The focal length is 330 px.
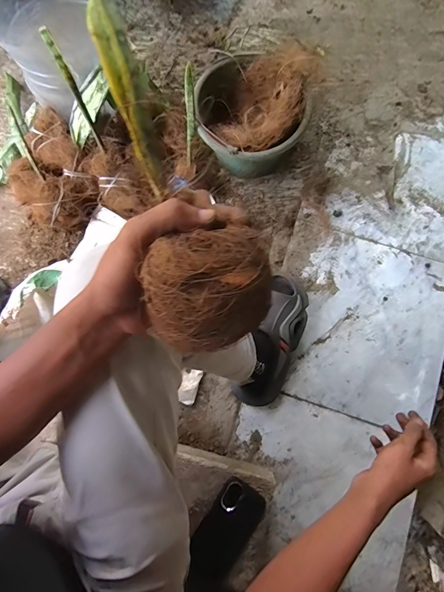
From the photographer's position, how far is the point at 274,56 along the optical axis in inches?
28.08

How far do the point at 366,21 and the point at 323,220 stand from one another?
2.035 ft

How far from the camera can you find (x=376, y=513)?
39.2cm

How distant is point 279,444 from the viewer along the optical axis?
2.342 feet

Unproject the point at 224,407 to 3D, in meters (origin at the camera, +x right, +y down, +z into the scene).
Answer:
(0.005, 0.245, 0.732)

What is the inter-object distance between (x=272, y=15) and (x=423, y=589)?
184.7 centimetres

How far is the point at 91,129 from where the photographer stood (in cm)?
74.2

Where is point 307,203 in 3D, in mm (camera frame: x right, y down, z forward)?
(208, -226, 815)

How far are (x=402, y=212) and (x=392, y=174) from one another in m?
0.102

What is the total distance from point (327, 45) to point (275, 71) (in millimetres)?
347

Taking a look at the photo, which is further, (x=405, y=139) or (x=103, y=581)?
(x=405, y=139)

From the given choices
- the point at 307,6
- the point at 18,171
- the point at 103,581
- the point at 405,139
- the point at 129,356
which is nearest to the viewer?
the point at 129,356

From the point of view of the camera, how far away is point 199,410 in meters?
0.732

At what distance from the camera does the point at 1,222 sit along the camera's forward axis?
845 millimetres

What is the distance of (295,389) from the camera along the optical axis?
73.4 cm

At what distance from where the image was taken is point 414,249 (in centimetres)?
79.5

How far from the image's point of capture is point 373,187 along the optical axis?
0.828 meters

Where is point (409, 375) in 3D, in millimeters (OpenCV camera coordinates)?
(412, 174, 732)

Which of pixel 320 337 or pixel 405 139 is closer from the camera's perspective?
pixel 320 337

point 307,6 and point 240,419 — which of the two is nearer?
point 240,419

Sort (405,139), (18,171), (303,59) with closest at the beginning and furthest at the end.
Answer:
(303,59), (18,171), (405,139)

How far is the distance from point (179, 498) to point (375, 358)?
55.6cm

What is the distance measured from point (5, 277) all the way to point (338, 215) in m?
0.827
